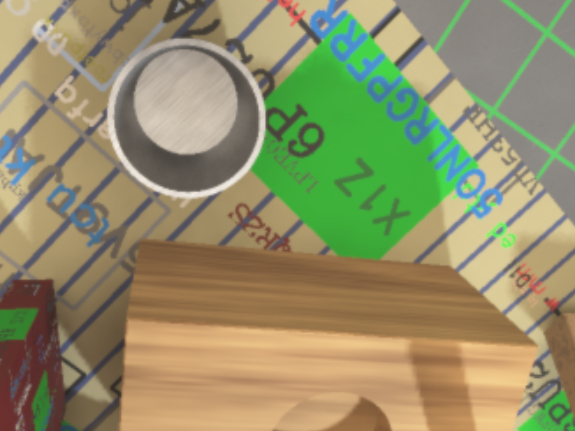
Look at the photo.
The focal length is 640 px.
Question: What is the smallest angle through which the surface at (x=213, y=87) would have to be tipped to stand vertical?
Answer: about 90°

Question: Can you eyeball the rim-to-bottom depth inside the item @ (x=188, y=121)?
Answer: about 42 millimeters

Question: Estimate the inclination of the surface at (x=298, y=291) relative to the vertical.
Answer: about 0°

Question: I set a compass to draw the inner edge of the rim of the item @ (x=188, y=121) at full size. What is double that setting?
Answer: about 41 millimeters

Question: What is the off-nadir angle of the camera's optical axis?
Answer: about 19°

